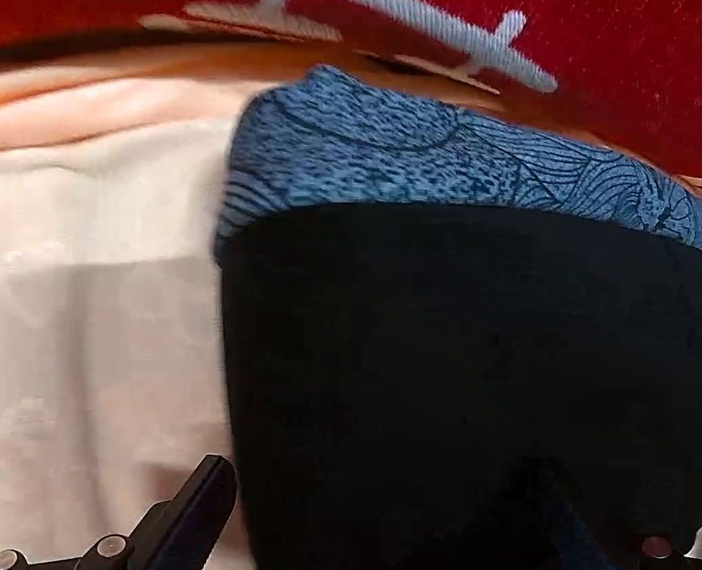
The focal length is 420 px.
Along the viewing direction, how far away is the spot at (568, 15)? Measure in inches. 4.4 inches.
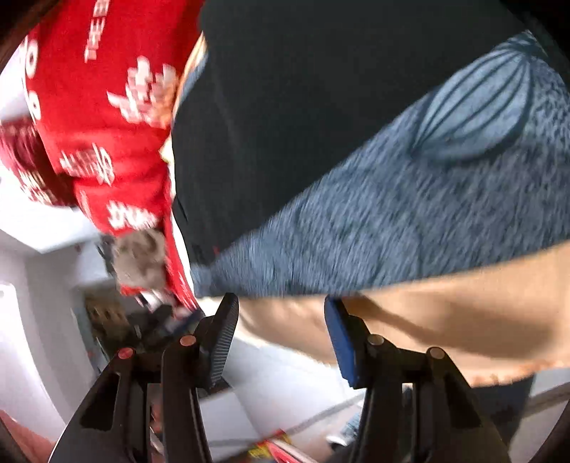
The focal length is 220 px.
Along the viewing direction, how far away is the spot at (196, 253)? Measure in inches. 11.1 inches.
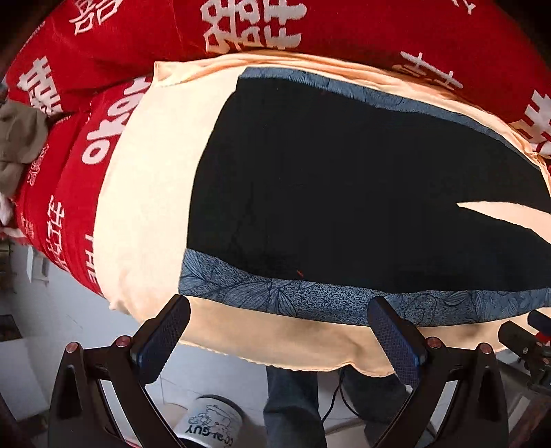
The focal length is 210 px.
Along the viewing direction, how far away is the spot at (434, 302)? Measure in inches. 7.8 inches.
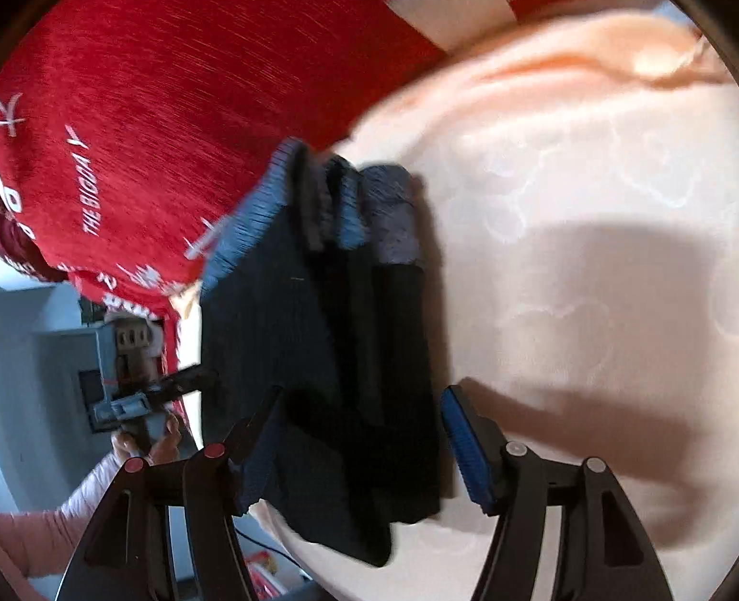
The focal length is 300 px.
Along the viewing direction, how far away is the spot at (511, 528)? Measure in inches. 1.8 inches.
